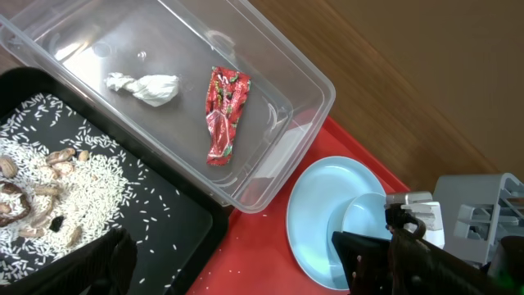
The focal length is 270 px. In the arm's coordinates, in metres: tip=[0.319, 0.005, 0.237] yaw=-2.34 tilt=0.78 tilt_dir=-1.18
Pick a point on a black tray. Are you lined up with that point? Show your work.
Black tray: pixel (193, 229)
Spot straight below the gripper: (184, 221)
Gap right in the picture ≈ 0.012 m
Gap up in the picture ≈ -0.009 m
Picture right, in the arm's axes = (cos(yaw), sin(yaw)) = (cos(-2.34), sin(-2.34)) = (-0.696, -0.718)
Picture up, in the arm's axes = (-sin(yaw), cos(yaw)) = (0.718, -0.696)
Move = gap right × picture right + gap up × picture up = 0.012 × (-0.696, -0.718) + (-0.009) × (0.718, -0.696) = (-0.015, -0.002) m
Goal = tip + move = (0.319, 0.005) + (-0.015, -0.002) = (0.304, 0.003) m
Length of the move = √((-0.015)² + (-0.002)²) = 0.015 m
Lined up (within 0.02 m)? 0.015 < 0.02, so yes
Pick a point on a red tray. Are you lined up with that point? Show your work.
Red tray: pixel (251, 267)
Spot straight below the gripper: (184, 221)
Gap right in the picture ≈ 0.087 m
Gap up in the picture ≈ -0.056 m
Picture right, in the arm's axes = (cos(yaw), sin(yaw)) = (cos(-2.34), sin(-2.34)) = (-0.696, -0.718)
Picture up, in the arm's axes = (-sin(yaw), cos(yaw)) = (0.718, -0.696)
Move = gap right × picture right + gap up × picture up = 0.087 × (-0.696, -0.718) + (-0.056) × (0.718, -0.696) = (-0.101, -0.023) m
Goal = tip + move = (0.319, 0.005) + (-0.101, -0.023) = (0.218, -0.018) m
Length of the move = √((-0.101)² + (-0.023)²) = 0.104 m
Lined up (within 0.02 m)? 0.104 ≥ 0.02, so no
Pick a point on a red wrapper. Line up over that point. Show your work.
Red wrapper: pixel (230, 84)
Spot straight below the gripper: (184, 221)
Gap right in the picture ≈ 0.045 m
Gap up in the picture ≈ 0.180 m
Picture right, in the arm's axes = (cos(yaw), sin(yaw)) = (cos(-2.34), sin(-2.34)) = (-0.696, -0.718)
Picture up, in the arm's axes = (-sin(yaw), cos(yaw)) = (0.718, -0.696)
Move = gap right × picture right + gap up × picture up = 0.045 × (-0.696, -0.718) + 0.180 × (0.718, -0.696) = (0.098, -0.158) m
Goal = tip + move = (0.319, 0.005) + (0.098, -0.158) = (0.417, -0.153) m
Length of the move = √(0.098² + (-0.158)²) = 0.186 m
Lined up to begin with (within 0.02 m)? 0.186 ≥ 0.02, so no
